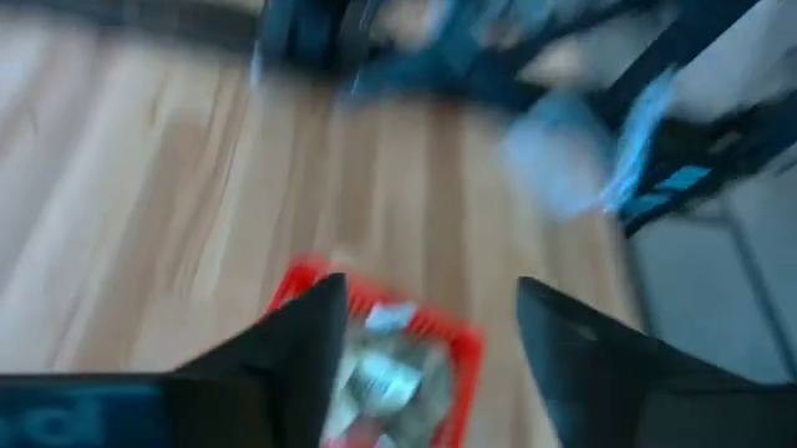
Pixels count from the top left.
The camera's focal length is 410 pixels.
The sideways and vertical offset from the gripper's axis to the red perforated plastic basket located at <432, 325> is 1.3 cm to the right and 11.9 cm down.
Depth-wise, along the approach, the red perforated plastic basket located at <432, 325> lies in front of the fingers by 16.5 cm.
